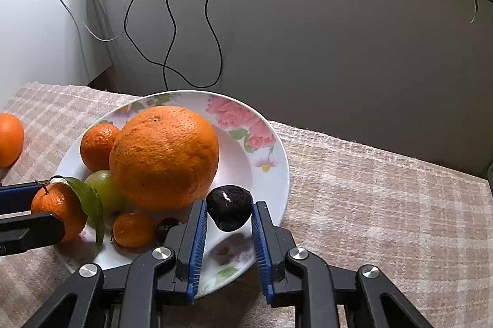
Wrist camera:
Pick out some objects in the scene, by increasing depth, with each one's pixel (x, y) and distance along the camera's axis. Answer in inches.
large orange fruit: [164, 157], 4.9 in
green grape: [101, 181], 5.8 in
large orange fruit: [96, 143], 6.1 in
white floral plate: [253, 157], 6.7 in

